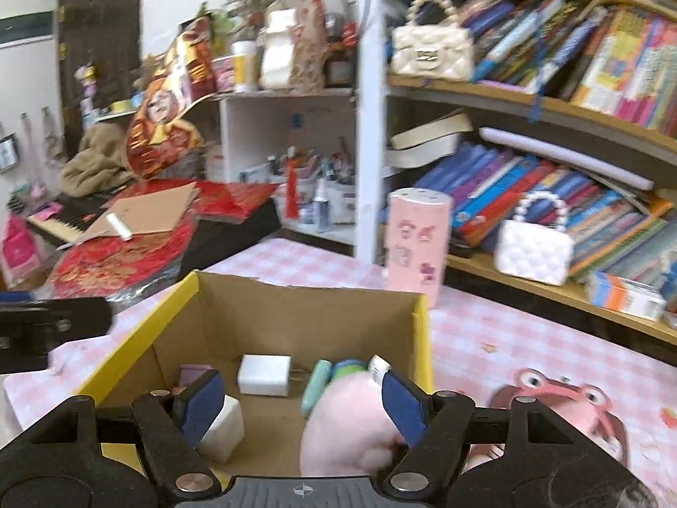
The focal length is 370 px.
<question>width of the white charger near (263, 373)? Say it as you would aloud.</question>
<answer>five centimetres</answer>
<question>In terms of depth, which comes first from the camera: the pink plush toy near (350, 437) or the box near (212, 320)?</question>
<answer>the pink plush toy</answer>
